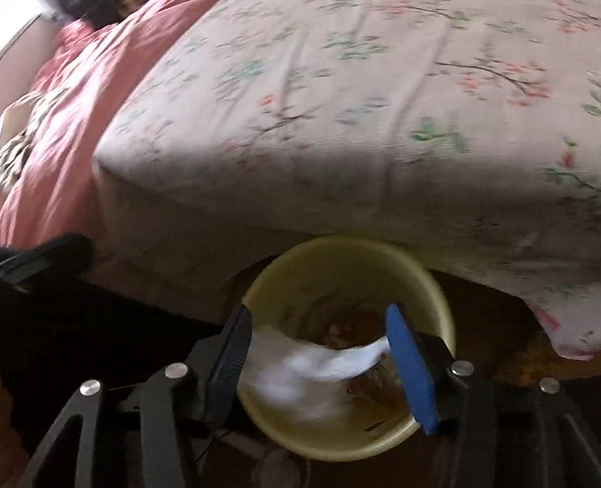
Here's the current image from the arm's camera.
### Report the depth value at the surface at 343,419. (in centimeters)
Somewhere near 33.1 centimeters.

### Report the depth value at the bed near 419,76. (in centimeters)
Somewhere near 11.5 centimeters.

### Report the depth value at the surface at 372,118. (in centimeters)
Somewhere near 11.5 centimeters.

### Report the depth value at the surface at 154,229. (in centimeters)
Somewhere near 32.4 centimeters.

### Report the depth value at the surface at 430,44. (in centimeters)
Somewhere near 12.3 centimeters.

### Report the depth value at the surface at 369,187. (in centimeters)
Somewhere near 12.6 centimeters.

